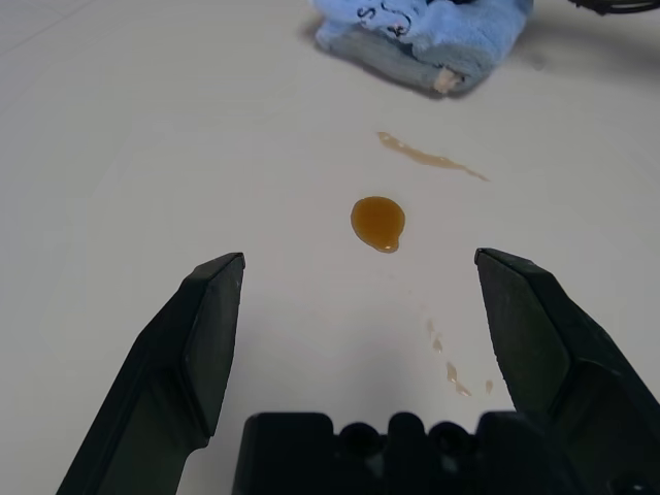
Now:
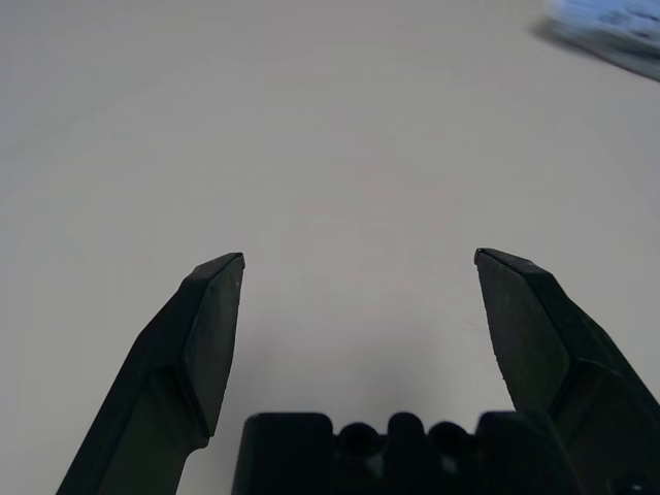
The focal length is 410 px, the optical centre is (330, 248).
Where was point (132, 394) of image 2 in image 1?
on the gripper
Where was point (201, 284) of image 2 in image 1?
on the gripper
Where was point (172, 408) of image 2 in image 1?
on the gripper
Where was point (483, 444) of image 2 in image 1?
on the gripper
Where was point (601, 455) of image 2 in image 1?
on the gripper
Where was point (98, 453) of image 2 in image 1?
on the gripper
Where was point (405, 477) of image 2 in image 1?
on the gripper
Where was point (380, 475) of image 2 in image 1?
on the gripper
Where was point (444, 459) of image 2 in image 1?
on the gripper
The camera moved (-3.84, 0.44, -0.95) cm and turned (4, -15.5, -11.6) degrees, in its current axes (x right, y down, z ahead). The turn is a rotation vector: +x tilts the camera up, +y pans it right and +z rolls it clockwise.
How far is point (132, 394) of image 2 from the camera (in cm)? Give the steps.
In image 1: it moves with the camera, so can't triangulate
Depth ≈ 7.3 cm
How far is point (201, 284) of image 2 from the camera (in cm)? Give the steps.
In image 1: it moves with the camera, so can't triangulate
Depth ≈ 10.0 cm
